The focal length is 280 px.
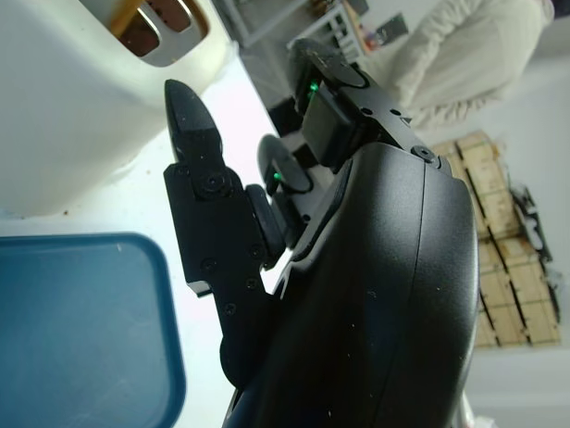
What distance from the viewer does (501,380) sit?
246.9cm

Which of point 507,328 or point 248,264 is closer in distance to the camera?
point 248,264

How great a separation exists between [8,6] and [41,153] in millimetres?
75

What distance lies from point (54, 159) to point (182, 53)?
0.088m

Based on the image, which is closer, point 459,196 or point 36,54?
point 459,196

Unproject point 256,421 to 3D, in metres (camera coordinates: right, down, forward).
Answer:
(-0.005, 0.039, 0.053)

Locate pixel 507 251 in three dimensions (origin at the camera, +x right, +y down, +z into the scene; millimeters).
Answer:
(1837, 309, 2323)

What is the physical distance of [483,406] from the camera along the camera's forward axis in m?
2.559

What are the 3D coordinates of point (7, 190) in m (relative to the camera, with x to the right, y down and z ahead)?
(-0.170, -0.014, 0.163)

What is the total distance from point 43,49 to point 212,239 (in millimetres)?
96

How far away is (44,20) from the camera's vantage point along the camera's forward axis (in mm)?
87

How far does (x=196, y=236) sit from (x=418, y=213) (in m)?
0.056

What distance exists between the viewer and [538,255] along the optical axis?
2230mm

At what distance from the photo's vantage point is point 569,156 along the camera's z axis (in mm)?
2149

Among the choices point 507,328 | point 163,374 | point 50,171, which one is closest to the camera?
point 50,171

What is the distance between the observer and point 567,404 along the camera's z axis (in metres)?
2.245

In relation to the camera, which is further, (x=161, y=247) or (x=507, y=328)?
(x=507, y=328)

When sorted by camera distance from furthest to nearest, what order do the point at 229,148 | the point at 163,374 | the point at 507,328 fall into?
1. the point at 507,328
2. the point at 229,148
3. the point at 163,374

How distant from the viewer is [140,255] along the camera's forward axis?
0.245 meters

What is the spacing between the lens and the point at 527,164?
2.278 m

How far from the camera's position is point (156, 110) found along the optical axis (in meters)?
0.120

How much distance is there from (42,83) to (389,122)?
5.20 inches

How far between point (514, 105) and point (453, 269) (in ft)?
9.970
